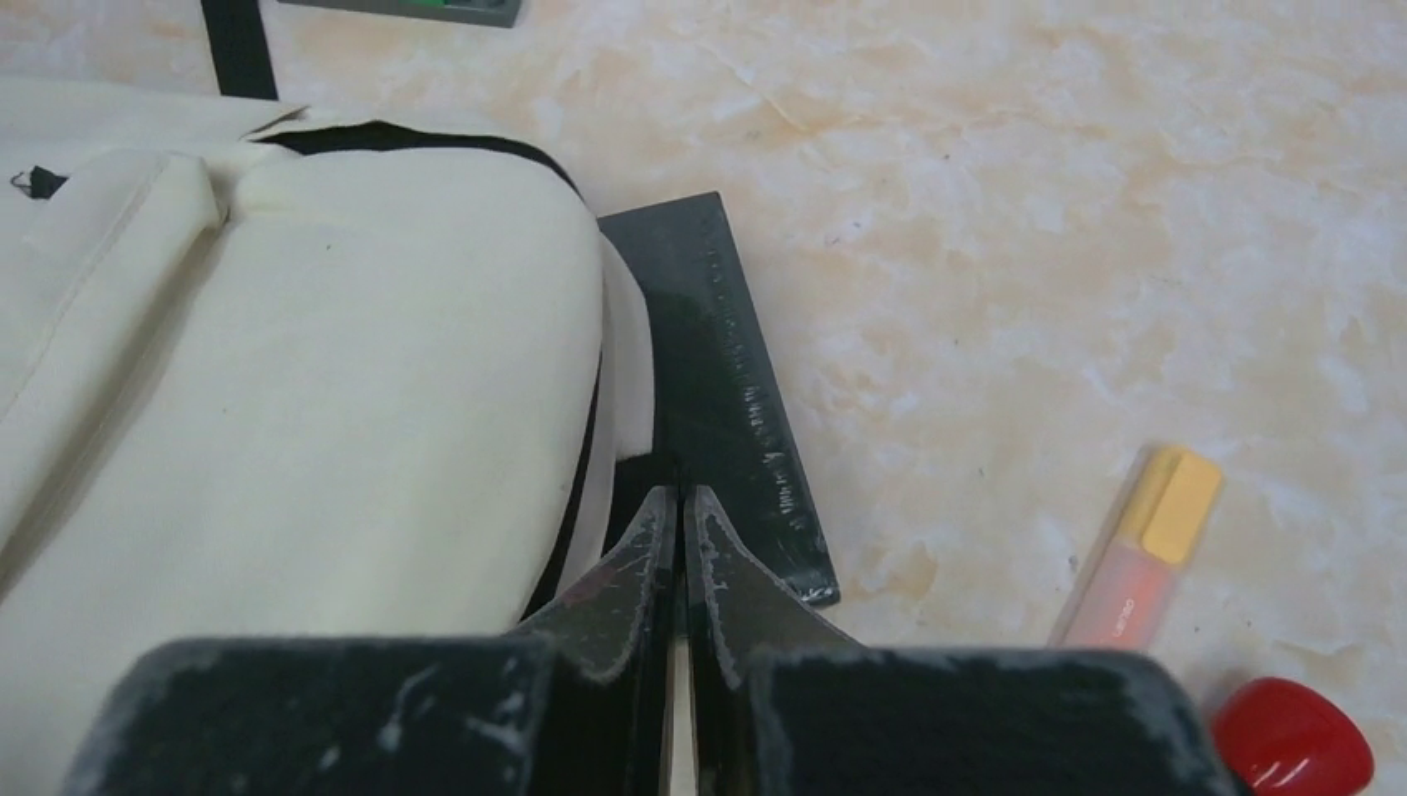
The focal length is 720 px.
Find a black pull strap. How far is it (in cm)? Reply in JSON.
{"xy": [251, 50], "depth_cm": 35.5}
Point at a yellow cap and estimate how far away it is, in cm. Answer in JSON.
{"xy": [1180, 481], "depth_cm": 24.8}
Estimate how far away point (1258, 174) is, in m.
0.310
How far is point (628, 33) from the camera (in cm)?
35.1
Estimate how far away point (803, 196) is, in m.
0.314
